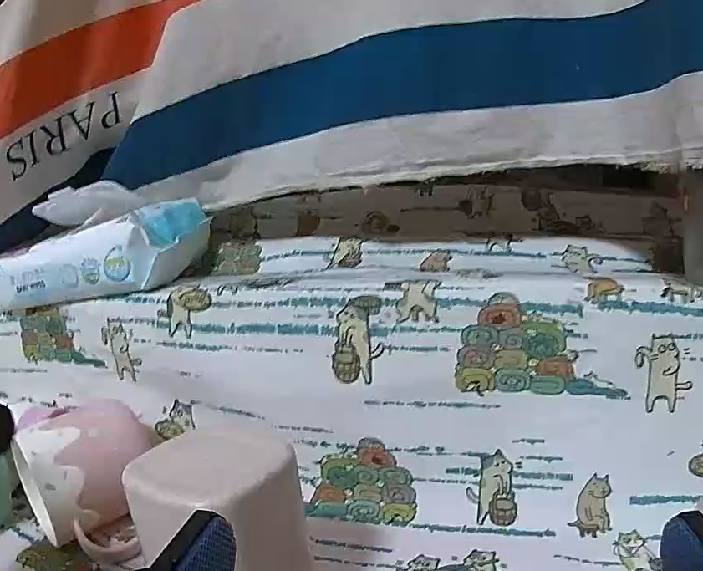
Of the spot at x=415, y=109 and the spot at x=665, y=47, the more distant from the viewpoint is the spot at x=415, y=109.
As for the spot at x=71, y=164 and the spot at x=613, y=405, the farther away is the spot at x=71, y=164.
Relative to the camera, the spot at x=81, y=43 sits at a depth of 0.38 m.
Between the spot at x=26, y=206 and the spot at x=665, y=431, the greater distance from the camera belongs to the spot at x=26, y=206.
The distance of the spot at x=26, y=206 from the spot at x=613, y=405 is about 0.51 m.
